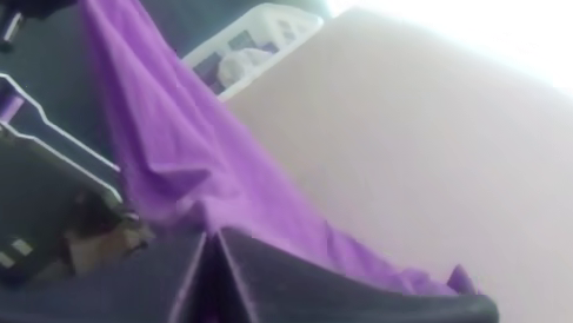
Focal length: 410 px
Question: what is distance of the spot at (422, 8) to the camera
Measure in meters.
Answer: 0.98 m.

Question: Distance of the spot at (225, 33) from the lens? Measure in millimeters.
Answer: 1242 mm.

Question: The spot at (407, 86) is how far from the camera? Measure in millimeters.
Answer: 712 mm.

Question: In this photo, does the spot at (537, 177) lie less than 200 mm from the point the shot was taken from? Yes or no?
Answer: No.

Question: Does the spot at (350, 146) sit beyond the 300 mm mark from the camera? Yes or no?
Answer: Yes.

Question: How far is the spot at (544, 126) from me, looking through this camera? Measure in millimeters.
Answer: 522 mm.

